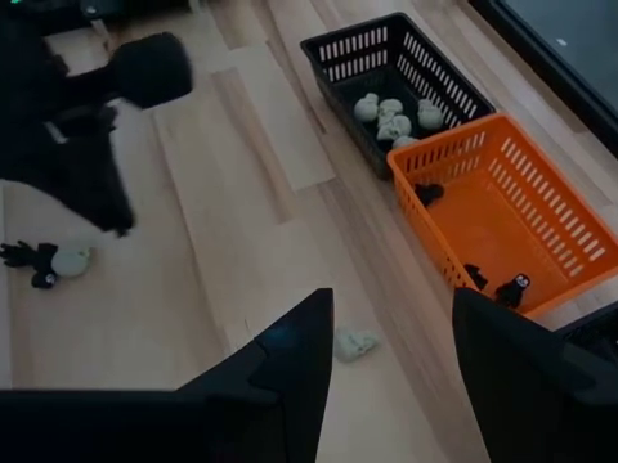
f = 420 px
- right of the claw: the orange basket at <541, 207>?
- Yes.
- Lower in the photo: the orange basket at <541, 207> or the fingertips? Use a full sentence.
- In the photo, the fingertips appear lower than the orange basket at <541, 207>.
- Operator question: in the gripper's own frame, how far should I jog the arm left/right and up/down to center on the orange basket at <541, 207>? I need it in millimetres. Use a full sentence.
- Aligning the claw with the orange basket at <541, 207> in the end effector's frame takes 142 millimetres right and 42 millimetres down.
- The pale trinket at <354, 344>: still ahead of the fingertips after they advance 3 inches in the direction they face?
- Yes.
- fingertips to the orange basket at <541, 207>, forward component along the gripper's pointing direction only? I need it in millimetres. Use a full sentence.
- For the fingertips to be even with the orange basket at <541, 207>, the arm must advance 227 millimetres.
